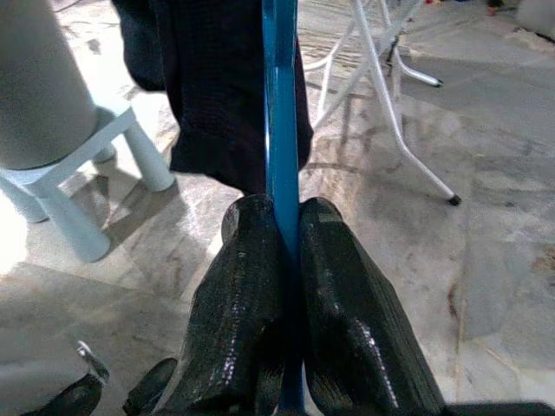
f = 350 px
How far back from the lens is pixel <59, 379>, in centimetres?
About 40.9 cm.
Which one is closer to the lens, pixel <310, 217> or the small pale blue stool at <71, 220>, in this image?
Pixel <310, 217>.
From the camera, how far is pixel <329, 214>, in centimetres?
About 8.0 cm.
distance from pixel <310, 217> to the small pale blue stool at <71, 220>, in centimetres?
About 91.1 cm.
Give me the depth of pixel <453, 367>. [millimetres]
About 751 mm.
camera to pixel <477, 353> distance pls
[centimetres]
About 76.6 cm.
